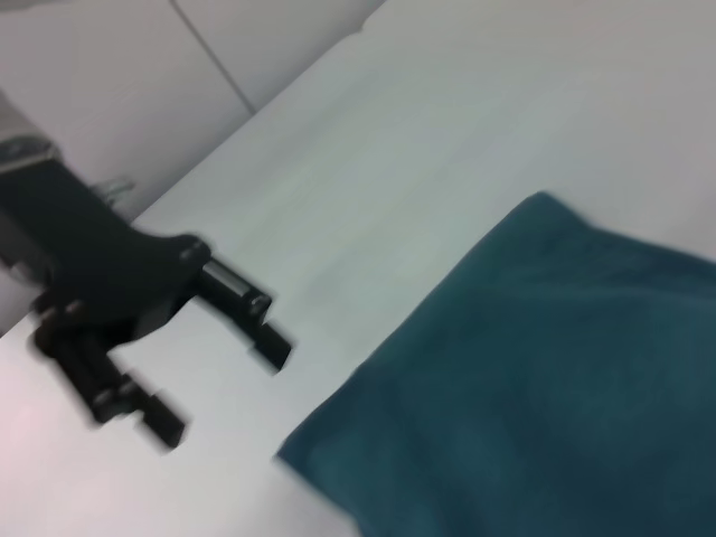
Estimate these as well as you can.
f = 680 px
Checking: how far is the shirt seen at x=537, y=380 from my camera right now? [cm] 36.3
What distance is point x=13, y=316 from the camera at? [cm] 76.6
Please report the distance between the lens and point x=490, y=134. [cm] 54.0
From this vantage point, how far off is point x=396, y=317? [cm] 45.2
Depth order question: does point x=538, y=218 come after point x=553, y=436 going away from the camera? yes
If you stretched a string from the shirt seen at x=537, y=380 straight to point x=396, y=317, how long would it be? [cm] 11.7
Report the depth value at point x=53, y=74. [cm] 71.6
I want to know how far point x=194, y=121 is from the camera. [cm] 80.8
